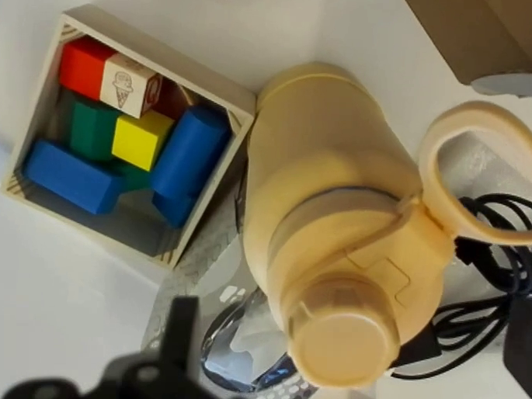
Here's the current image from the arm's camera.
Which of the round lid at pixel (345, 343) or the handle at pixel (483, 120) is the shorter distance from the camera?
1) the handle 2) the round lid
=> 1
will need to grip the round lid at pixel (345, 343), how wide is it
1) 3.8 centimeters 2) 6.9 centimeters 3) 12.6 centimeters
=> 1
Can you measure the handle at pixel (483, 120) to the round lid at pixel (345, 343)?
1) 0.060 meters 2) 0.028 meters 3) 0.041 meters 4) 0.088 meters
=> 4
